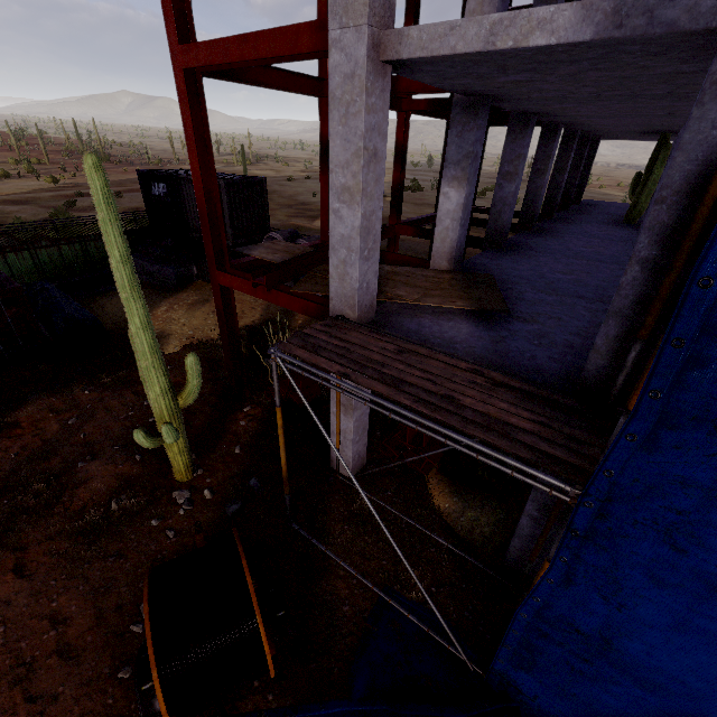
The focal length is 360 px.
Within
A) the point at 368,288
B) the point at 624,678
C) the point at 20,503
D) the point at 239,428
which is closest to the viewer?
the point at 624,678

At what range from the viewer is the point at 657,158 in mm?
15914

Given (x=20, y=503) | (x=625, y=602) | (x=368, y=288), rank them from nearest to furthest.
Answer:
1. (x=625, y=602)
2. (x=368, y=288)
3. (x=20, y=503)

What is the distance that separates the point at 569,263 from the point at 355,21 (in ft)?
29.3

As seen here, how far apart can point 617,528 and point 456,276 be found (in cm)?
645

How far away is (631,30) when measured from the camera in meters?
3.24

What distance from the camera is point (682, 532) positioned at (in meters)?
2.70

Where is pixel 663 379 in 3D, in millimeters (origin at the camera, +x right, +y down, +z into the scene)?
(2037, 138, 2393)

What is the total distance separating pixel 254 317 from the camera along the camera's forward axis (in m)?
14.9

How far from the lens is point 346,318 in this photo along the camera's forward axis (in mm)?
6094

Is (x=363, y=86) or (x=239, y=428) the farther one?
(x=239, y=428)

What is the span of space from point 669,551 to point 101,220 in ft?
24.6

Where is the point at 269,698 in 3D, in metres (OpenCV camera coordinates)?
(-1.22, 4.66, 4.91)

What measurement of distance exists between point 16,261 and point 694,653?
2305cm

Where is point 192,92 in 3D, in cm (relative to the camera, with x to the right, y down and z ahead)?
(-317, -508, 684)

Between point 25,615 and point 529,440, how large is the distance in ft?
26.0

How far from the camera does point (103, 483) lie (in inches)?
300

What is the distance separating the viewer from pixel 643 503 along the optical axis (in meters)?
2.79

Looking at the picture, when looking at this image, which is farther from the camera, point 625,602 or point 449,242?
point 449,242

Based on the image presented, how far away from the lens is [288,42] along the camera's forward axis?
199 inches

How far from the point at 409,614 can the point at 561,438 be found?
410 cm

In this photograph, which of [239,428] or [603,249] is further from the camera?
[603,249]

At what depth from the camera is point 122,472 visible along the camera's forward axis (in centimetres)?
788
